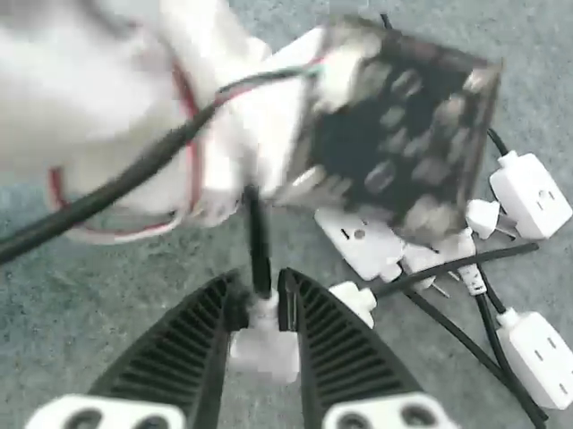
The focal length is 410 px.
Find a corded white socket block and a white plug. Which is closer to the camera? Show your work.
Corded white socket block: at (367, 245), depth ≈ 22.1 cm
White plug: at (524, 187), depth ≈ 25.1 cm
Depths: 22.1 < 25.1
Closer: corded white socket block
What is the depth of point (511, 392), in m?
0.244
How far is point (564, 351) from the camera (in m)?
0.234
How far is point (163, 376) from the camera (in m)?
0.084
